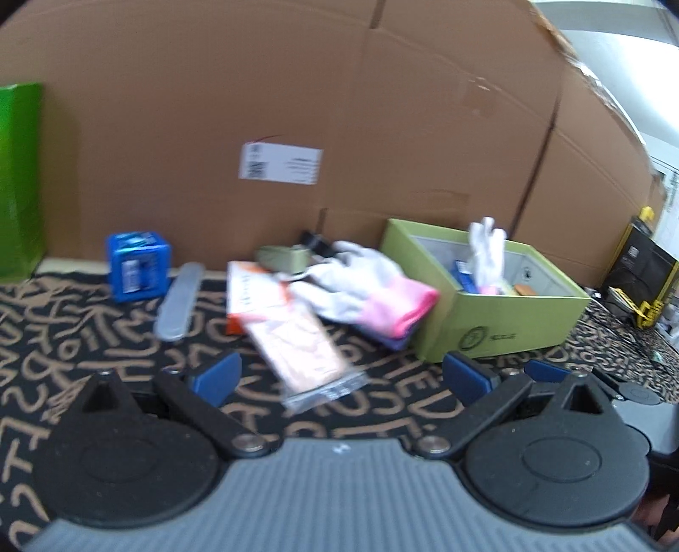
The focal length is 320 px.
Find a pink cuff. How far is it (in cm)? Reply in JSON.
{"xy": [390, 311], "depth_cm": 28.8}
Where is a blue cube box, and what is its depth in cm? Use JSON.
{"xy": [140, 257], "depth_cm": 24.9}
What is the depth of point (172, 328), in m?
0.237
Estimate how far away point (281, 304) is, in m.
0.286
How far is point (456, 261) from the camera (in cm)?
41.0
